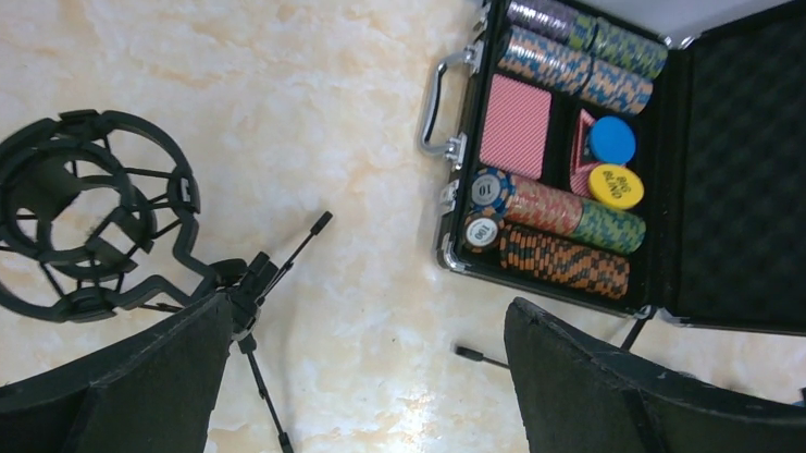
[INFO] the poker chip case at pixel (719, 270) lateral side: Right
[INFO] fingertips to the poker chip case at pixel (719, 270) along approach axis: 16.8cm
